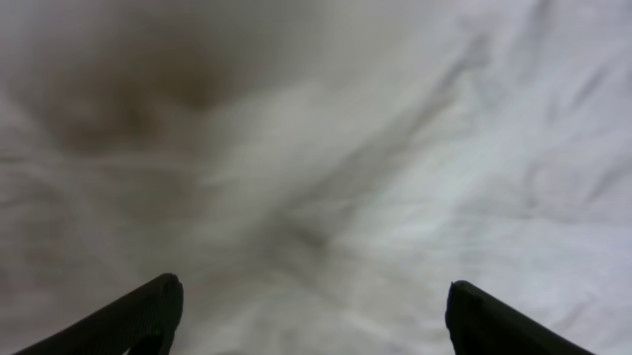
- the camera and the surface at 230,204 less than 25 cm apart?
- Yes
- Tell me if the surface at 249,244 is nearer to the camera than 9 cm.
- No
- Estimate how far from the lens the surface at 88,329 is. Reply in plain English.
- 6.1 cm from the camera.
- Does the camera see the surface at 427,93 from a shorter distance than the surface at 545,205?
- Yes
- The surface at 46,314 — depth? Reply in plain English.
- Around 16.4 cm.
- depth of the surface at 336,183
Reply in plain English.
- 17.0 cm, roughly.
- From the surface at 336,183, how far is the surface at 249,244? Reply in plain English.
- About 5.7 cm.
